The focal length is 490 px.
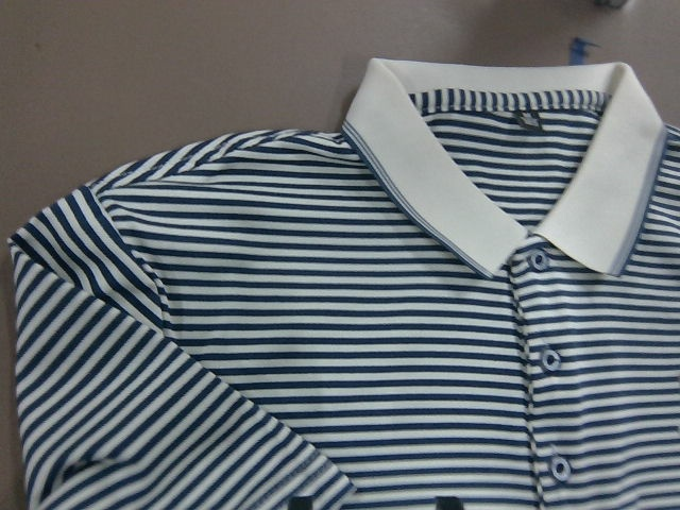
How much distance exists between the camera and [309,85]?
30.6cm

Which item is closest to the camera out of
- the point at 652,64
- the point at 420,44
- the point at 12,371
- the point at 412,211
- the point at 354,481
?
the point at 12,371

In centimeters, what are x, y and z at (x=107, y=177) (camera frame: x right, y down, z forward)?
(-11.5, -3.9, 24.3)

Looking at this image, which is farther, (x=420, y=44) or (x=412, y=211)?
(x=420, y=44)

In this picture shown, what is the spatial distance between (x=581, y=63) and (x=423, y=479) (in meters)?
0.347

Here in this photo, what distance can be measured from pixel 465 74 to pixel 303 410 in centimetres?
24.2

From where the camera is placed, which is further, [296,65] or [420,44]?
[420,44]

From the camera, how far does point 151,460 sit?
218 millimetres

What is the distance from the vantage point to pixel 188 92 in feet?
0.909

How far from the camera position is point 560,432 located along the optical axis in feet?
0.960

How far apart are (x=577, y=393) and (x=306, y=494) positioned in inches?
6.88

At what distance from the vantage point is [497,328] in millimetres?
300

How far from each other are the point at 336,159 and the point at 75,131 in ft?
0.452

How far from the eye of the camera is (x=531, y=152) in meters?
0.339

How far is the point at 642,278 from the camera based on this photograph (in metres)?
0.347

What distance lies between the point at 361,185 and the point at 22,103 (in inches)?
7.12

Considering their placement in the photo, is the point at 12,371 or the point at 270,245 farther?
the point at 270,245

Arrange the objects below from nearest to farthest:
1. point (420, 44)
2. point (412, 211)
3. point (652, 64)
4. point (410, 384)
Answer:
point (410, 384) → point (412, 211) → point (420, 44) → point (652, 64)

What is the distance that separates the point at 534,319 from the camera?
0.998 ft

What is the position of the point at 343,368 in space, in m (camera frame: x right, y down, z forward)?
(0.002, 0.058, 0.261)

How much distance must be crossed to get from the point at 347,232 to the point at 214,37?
14.0 centimetres

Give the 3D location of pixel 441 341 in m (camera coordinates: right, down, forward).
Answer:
(0.058, 0.048, 0.285)

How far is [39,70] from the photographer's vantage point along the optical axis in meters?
0.251
